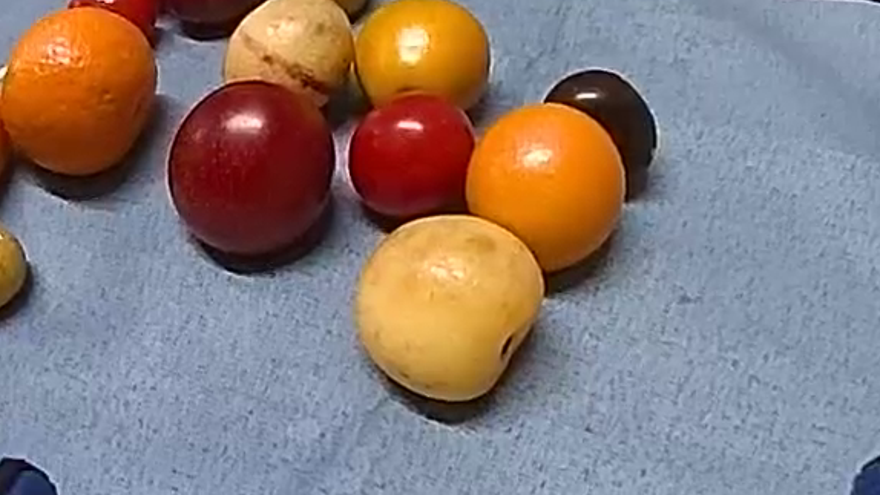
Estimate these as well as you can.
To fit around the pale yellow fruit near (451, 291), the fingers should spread 35 millimeters.
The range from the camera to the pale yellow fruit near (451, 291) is 185 millimeters.
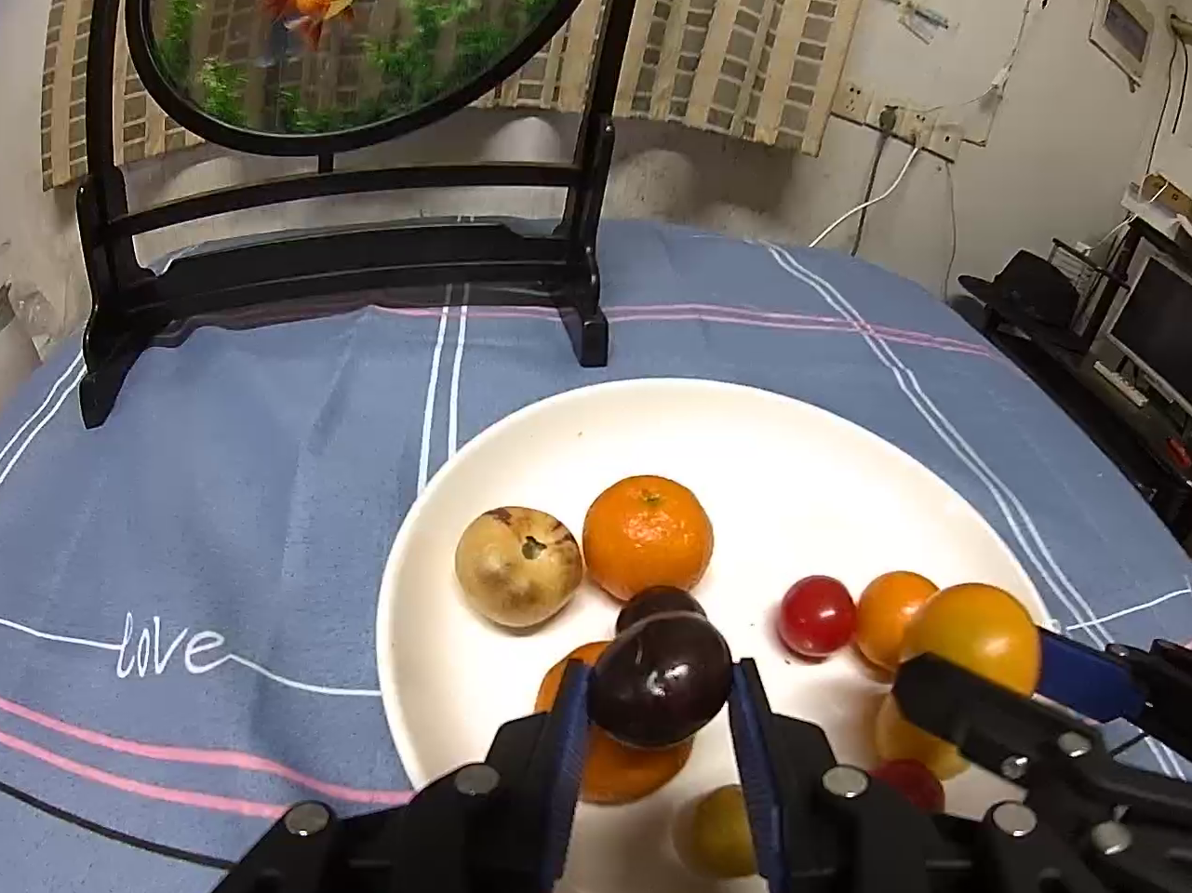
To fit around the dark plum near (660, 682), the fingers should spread 30 millimeters.
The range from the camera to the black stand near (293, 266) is 286 millimeters.
